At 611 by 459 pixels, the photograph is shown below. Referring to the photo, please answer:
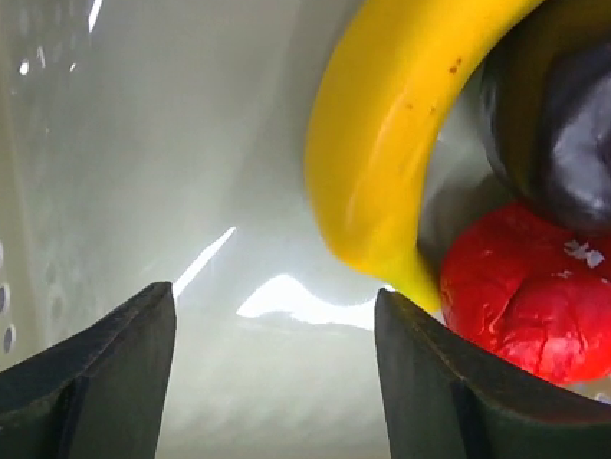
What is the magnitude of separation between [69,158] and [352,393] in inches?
5.35

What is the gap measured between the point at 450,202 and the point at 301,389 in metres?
0.092

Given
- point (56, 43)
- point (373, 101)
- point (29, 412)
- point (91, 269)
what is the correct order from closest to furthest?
point (29, 412), point (373, 101), point (56, 43), point (91, 269)

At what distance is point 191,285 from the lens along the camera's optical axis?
0.639ft

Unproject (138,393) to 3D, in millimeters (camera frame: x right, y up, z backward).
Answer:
(-33, -33, -111)

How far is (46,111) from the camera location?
16.3cm

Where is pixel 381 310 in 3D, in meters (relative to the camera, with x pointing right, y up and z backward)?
(0.018, -0.020, -0.138)

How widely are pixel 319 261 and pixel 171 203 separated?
0.177ft

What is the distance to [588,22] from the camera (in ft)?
0.414

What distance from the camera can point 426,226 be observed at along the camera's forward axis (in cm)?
19.3

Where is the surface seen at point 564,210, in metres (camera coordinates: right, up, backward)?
(0.063, 0.005, -0.139)

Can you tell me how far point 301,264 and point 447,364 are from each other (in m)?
0.106

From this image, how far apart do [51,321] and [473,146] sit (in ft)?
0.510

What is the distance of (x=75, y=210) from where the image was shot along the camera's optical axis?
178 millimetres

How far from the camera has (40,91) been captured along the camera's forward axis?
0.161 m

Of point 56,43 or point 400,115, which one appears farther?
point 56,43

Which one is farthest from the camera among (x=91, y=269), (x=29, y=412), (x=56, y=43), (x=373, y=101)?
(x=91, y=269)

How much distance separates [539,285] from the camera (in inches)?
6.00

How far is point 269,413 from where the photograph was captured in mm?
222

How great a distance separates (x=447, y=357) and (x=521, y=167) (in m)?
0.064

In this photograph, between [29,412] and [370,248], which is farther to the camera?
[370,248]

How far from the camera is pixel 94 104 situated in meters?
0.165

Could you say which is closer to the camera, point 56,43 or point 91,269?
point 56,43
